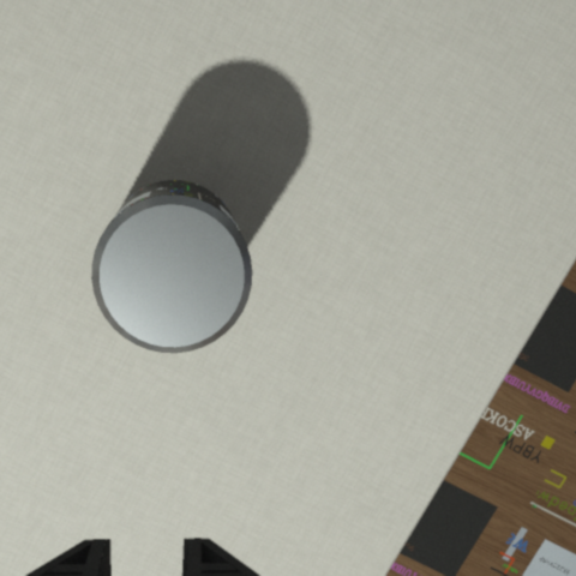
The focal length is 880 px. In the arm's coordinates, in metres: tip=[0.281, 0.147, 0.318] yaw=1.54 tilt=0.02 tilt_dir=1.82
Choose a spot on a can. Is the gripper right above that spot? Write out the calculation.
Can: pixel (172, 268)
Where the gripper would land: (169, 300)
Error right in the picture: about 0.002 m
Error up in the picture: about 0.015 m
Picture right, in the arm's axes = (cos(yaw), sin(yaw)) = (cos(1.54), sin(1.54)) = (0.031, 1.000)
Picture up, in the arm's axes = (-sin(yaw), cos(yaw)) = (-1.000, 0.031)
Move = error right * picture right + error up * picture up = 0.002 * (0.031, 1.000) + 0.015 * (-1.000, 0.031) = (-0.015, 0.002) m
Target = tip + move = (0.281, 0.147) + (-0.015, 0.002) = (0.266, 0.149) m
Distance to move = sqrt((-0.015)^2 + 0.002^2) = 0.015 m
Lined up (within 0.02 m)? 0.015 < 0.02, so yes
